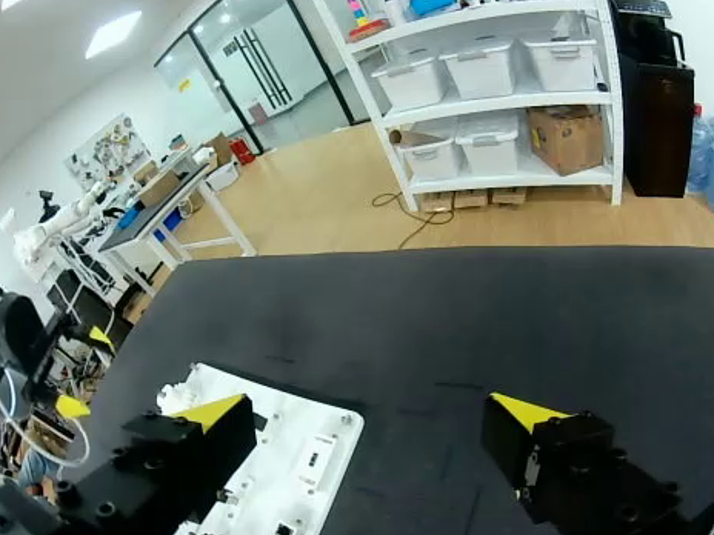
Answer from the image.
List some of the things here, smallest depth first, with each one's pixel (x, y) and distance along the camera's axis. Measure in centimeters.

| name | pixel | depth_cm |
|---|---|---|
| white storage bin | [562, 63] | 85.3 |
| white storage bin | [480, 68] | 102.7 |
| white metal shelf | [527, 94] | 103.3 |
| cardboard box | [568, 139] | 111.7 |
| white storage bin | [416, 79] | 119.2 |
| white storage bin | [488, 140] | 129.8 |
| white metal shelf | [533, 171] | 134.1 |
| cardboard box | [500, 196] | 146.1 |
| white storage bin | [440, 160] | 148.1 |
| cardboard box | [476, 197] | 152.1 |
| cardboard box | [165, 185] | 153.9 |
| cardboard box | [430, 202] | 170.2 |
| cardboard box | [220, 143] | 334.6 |

